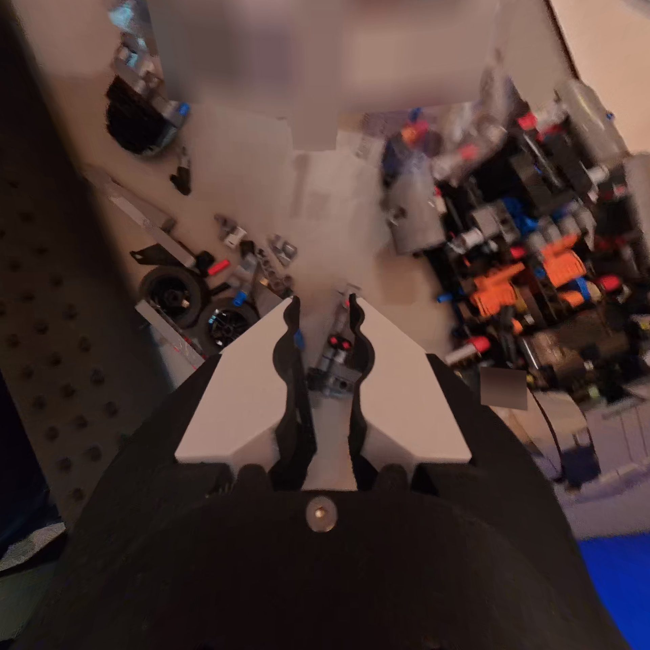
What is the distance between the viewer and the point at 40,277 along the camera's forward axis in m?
0.171

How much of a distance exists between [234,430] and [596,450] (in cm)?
18.0

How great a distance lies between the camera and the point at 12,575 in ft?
0.946

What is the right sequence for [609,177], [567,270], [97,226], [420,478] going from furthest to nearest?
[97,226] > [567,270] > [609,177] > [420,478]

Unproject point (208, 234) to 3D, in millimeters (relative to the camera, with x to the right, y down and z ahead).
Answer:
(-81, -63, 190)

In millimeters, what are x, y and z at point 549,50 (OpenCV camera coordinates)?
(147, -179, 178)

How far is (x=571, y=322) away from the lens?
141mm

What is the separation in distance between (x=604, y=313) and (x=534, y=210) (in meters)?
0.071

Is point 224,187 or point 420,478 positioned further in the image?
point 224,187

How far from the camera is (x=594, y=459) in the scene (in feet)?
0.460

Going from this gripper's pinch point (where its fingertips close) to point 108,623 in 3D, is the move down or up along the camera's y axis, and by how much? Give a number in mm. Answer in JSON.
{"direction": "down", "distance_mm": 56}

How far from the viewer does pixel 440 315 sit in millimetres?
185

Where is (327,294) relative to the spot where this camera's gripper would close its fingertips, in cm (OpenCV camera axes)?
(0.1, -0.6, 3.5)

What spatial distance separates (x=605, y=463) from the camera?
0.141m

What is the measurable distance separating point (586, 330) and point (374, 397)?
138 mm

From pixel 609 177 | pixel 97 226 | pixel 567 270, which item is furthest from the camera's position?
pixel 97 226

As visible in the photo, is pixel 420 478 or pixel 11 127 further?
pixel 11 127

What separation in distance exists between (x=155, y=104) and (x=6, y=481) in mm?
344

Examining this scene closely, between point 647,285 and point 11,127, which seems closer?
point 647,285

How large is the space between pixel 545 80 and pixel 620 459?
0.233 meters

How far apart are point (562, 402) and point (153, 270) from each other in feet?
0.802

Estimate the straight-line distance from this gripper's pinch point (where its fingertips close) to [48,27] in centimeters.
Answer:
27.5

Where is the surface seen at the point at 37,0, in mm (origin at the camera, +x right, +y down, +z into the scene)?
(-200, -226, 190)

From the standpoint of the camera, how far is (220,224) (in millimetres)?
183

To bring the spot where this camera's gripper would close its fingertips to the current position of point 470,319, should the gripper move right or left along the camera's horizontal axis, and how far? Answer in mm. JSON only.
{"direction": "right", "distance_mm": 94}

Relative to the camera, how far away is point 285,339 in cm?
10.1

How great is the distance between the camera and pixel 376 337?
0.102m
